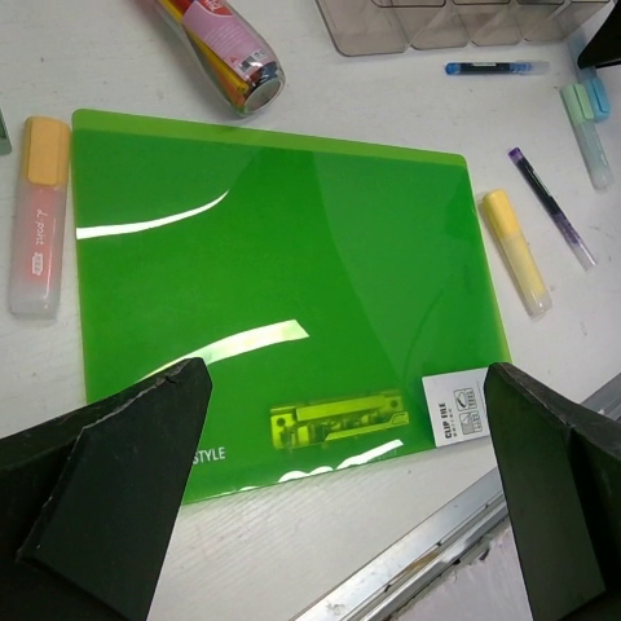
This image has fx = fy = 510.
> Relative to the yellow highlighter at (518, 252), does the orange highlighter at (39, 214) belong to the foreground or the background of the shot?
the foreground
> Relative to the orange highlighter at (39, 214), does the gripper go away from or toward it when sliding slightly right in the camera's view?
away from
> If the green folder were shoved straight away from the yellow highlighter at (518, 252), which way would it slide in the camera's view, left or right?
left
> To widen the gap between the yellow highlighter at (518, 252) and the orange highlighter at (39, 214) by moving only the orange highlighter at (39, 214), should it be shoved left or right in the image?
left
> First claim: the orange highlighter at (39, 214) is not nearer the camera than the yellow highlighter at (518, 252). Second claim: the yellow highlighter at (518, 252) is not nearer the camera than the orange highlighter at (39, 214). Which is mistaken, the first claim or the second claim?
the first claim
